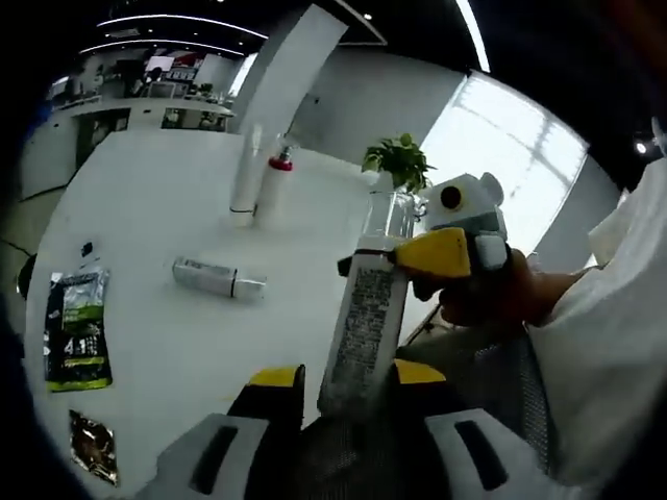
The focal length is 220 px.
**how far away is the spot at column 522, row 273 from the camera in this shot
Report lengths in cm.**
15.6

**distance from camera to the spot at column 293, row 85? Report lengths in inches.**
82.8

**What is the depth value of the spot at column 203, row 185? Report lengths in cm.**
40.1

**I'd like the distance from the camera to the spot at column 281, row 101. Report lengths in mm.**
2194

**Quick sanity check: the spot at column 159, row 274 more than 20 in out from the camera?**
No

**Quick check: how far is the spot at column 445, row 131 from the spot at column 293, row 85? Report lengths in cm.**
201.8

